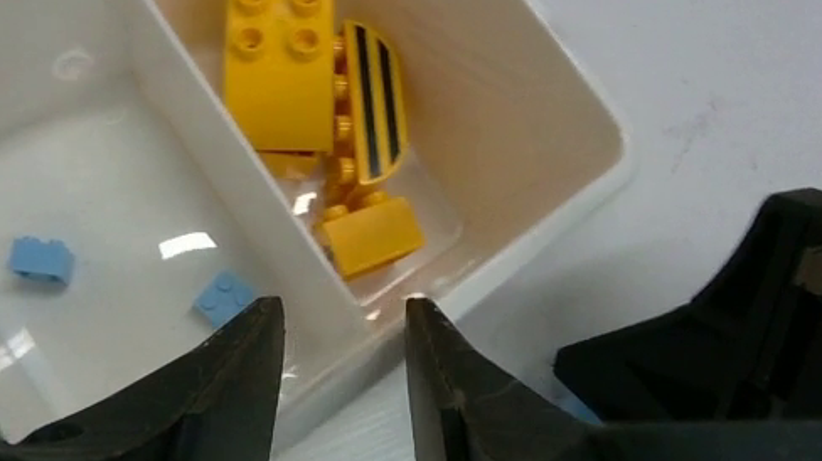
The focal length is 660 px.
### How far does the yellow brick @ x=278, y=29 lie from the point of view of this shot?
0.195 metres

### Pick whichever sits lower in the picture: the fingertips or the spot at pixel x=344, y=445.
the spot at pixel x=344, y=445

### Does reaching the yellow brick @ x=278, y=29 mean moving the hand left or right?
left

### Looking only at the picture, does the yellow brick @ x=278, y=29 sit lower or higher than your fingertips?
higher

